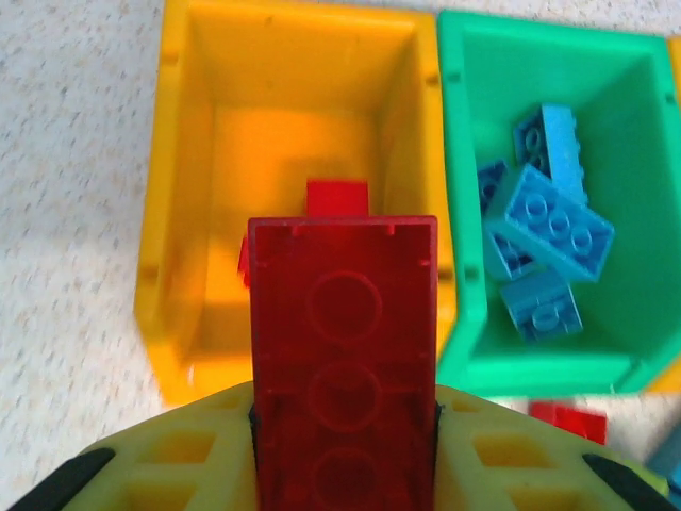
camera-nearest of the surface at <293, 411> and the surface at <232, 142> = the surface at <293, 411>
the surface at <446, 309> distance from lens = 161 mm
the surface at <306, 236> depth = 70 mm
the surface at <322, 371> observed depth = 73 mm
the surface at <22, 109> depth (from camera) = 231 mm
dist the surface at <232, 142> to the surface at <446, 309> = 157 mm
